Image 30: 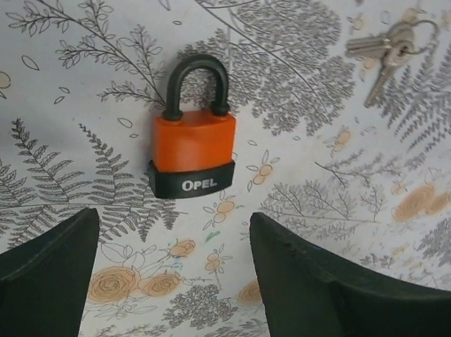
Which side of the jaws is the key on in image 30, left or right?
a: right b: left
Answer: a
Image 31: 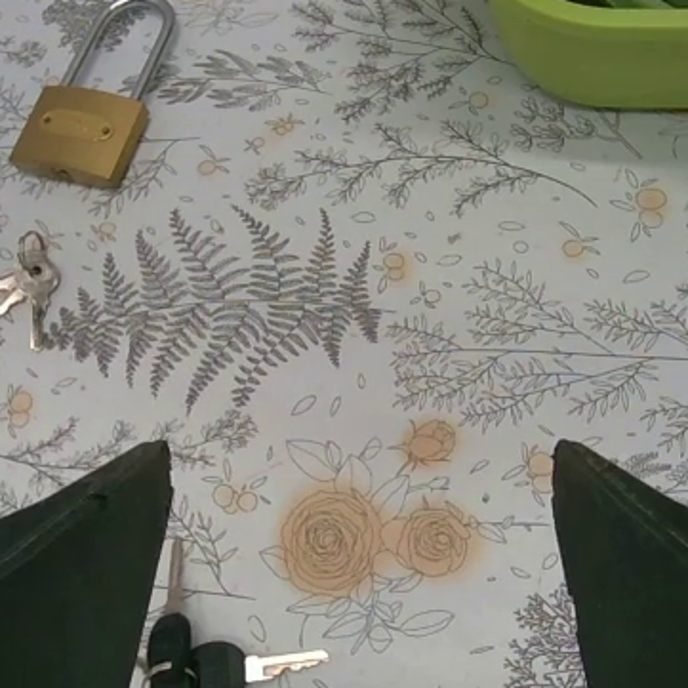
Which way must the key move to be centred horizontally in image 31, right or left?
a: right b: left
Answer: a
